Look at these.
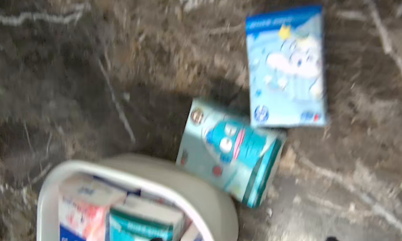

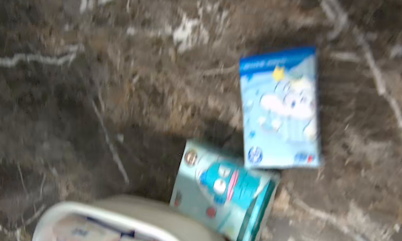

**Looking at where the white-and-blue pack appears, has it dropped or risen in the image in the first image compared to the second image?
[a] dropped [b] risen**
[b] risen

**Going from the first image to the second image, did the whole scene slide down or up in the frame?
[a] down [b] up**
[a] down

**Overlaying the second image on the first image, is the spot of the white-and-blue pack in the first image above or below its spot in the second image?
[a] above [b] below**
[a] above

